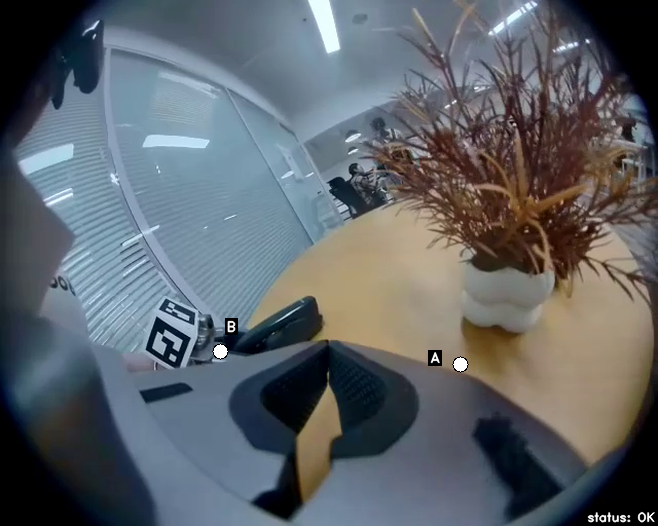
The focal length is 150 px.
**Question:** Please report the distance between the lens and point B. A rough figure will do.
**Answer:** About 17 centimetres.

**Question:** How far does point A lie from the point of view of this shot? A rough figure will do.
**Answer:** About 12 centimetres from the camera.

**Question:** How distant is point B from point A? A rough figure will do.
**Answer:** Around 29 centimetres, point to point.

